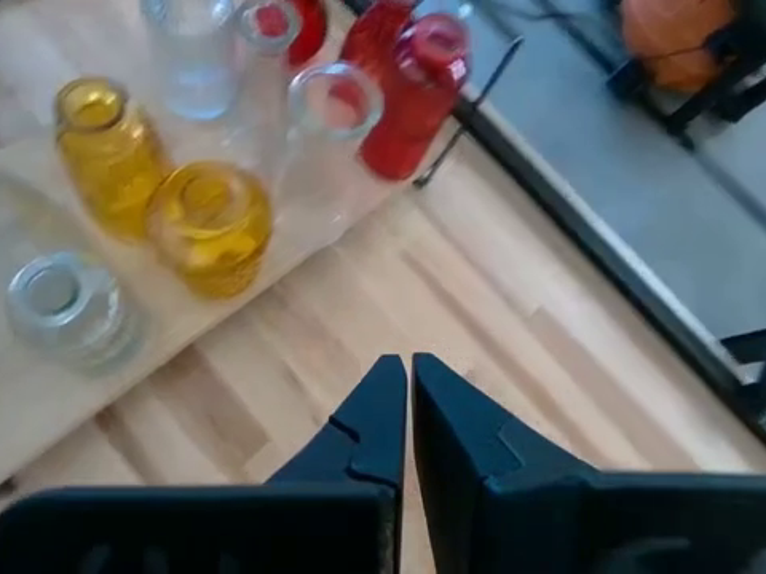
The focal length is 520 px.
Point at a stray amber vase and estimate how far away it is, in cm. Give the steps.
Position in the image: (115, 158)
Opposite edges: (72, 177), (156, 135)
Size in pixels = sqrt((156 - 72)^2 + (177 - 135)^2) = 94 px
Physical size: about 5.5 cm
Depth = focal length * physical size / size in pixels = 520 * 5.5 / 94 = 30.4 cm
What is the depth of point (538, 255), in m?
0.482
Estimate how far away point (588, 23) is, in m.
1.820
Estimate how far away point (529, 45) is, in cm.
174.0
